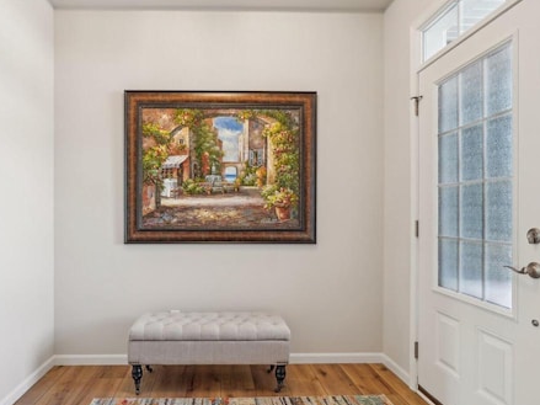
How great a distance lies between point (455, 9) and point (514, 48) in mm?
717

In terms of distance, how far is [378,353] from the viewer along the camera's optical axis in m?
3.48

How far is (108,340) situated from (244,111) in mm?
2180

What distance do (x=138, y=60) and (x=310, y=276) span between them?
7.45ft

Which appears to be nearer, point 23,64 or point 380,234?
point 23,64

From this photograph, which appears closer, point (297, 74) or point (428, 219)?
point (428, 219)

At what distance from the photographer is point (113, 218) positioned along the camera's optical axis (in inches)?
127

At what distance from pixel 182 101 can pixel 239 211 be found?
1.01 meters

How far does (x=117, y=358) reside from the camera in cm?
318

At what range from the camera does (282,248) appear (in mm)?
3396

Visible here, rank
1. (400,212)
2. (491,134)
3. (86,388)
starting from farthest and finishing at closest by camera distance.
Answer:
(400,212), (86,388), (491,134)

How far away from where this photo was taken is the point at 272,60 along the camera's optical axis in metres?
3.43

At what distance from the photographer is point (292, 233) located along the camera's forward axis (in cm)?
339

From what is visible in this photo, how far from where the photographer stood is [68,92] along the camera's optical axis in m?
3.19

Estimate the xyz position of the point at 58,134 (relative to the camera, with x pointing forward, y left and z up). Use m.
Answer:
(3.17, 1.73, 0.55)

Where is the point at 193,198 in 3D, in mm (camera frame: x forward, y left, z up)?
(3297, 631, 29)

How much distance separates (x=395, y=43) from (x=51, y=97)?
9.05ft

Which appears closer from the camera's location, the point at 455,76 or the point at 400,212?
the point at 455,76

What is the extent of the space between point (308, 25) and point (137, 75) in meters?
1.47

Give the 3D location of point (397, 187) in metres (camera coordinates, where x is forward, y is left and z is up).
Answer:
(3.27, -0.96, 0.11)

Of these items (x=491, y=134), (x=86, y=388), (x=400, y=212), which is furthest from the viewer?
(x=400, y=212)

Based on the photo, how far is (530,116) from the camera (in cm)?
201

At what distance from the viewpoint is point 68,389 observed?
2.70m
